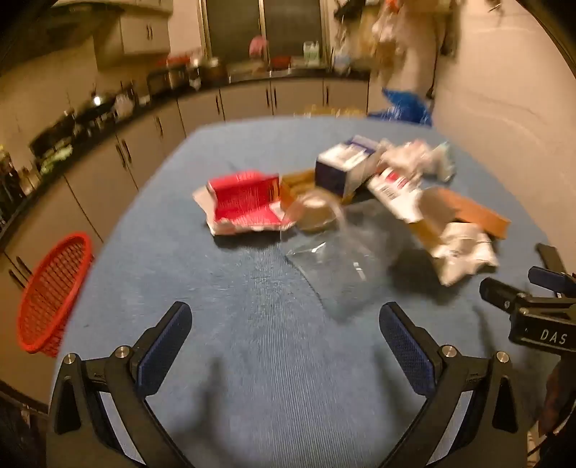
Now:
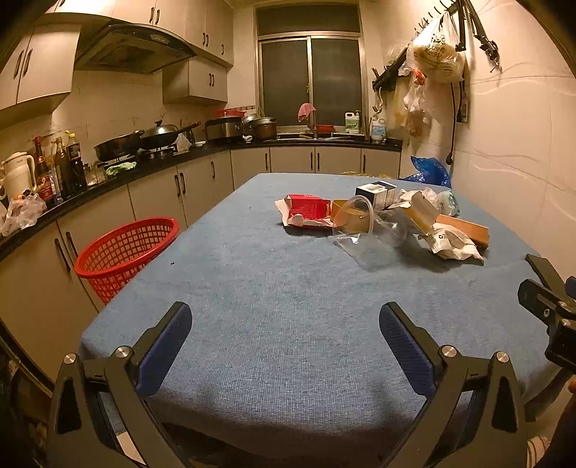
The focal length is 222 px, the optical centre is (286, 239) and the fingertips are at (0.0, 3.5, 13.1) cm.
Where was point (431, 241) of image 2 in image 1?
[440, 264]
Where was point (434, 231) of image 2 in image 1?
[444, 241]
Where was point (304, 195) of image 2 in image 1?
[235, 177]
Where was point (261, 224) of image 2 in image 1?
[183, 229]
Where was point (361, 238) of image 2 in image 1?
[327, 249]
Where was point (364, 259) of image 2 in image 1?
[333, 292]
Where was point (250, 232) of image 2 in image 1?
[168, 248]
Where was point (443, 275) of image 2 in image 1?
[451, 308]
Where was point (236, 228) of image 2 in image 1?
[152, 243]
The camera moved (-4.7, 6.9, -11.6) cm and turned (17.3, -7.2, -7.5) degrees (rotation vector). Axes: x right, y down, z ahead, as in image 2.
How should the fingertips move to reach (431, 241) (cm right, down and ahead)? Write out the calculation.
In image 1: (440, 264)
Lens distortion: large, but it mostly cancels out here
With the camera's turn undone = (440, 264) rotated by (-17.3, 7.2, 7.5) degrees = (495, 371)
Disparity in y = 371 - 241 = 130 px
Pixels from centre = 371 - 239 = 132 px
Depth = (focal length * move down - pixels from centre * move ahead) / disparity = (222 * 6.9 - 132 * (-11.6)) / 130 = (1531.8 - (-1531.2)) / 130 = 3063 / 130 = 23.6 cm
Right of the camera ≈ 18.3 cm
Down from the camera ≈ 0.2 cm
Offset = (right, down, depth) - fingertips = (18.3, 0.2, 23.6) - (0.0, 3.5, 13.1) = (18.3, -3.3, 10.5) cm
Between the fingers? no
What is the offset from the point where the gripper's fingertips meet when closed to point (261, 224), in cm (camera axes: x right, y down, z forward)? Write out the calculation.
In image 1: (183, 229)
Lens distortion: small
With the camera's turn undone = (183, 229) rotated by (-17.3, 7.2, 7.5) degrees = (211, 285)
Disparity in y = 285 - 224 = 61 px
Pixels from centre = 285 - 239 = 46 px
Depth = (focal length * move down - pixels from centre * move ahead) / disparity = (222 * 6.9 - 46 * (-11.6)) / 61 = (1531.8 - (-533.6)) / 61 = 2065.4 / 61 = 33.9 cm
Right of the camera = (x - centre x) * depth / focal length = (261 - 286) * 33.9 / 222 = -3.8 cm
Down from the camera = (y - centre y) * depth / focal length = (224 - 239) * 33.9 / 222 = -2.3 cm
Offset = (right, down, depth) - fingertips = (-3.8, -2.3, 33.9) - (0.0, 3.5, 13.1) = (-3.8, -5.8, 20.8) cm
Between the fingers? no
